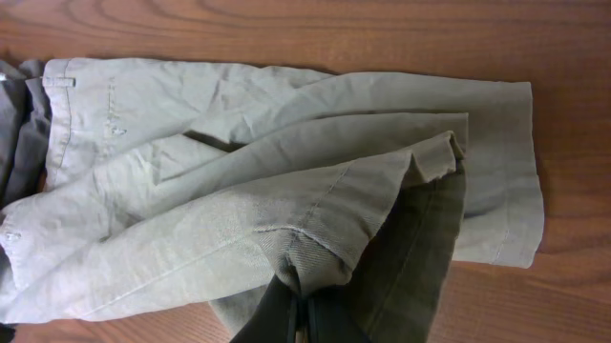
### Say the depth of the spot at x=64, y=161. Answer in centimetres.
about 40.8 centimetres

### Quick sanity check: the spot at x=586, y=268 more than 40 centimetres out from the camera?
no

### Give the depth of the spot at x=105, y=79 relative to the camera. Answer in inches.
about 15.7 inches

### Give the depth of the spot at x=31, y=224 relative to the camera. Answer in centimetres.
about 37.0 centimetres

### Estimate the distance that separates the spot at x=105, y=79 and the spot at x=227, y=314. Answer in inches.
about 13.2 inches

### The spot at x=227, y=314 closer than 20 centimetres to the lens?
no

